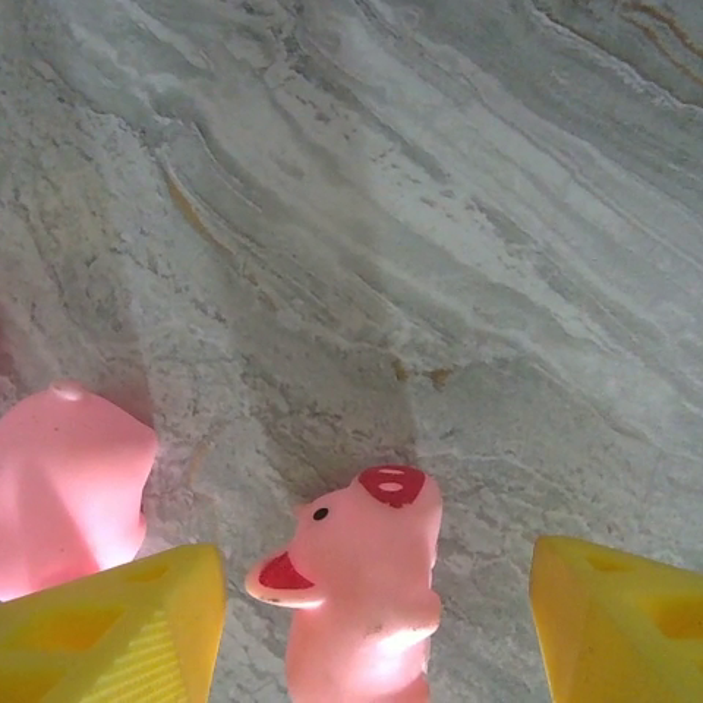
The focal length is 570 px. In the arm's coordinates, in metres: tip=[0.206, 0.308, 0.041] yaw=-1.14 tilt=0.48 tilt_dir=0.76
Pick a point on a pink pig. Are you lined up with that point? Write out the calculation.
Pink pig: at (358, 579)
Going straight down, the gripper lands at: (378, 567)
Offset right in the image ≈ -0.003 m
Offset up in the image ≈ -0.002 m
Image right, in the arm's axes = (cos(yaw), sin(yaw)) = (cos(-1.14), sin(-1.14)) = (0.418, -0.909)
Image up, in the arm's axes = (-sin(yaw), cos(yaw)) = (0.909, 0.418)
Move = offset right × image right + offset up × image up = -0.003 × (0.418, -0.909) + (-0.002) × (0.909, 0.418) = (-0.003, 0.002) m
Target = tip + move = (0.206, 0.308) + (-0.003, 0.002) = (0.203, 0.310) m
Distance to move = √((-0.003)² + 0.002²) = 0.004 m
Lined up (within 0.02 m)? 0.004 < 0.02, so yes
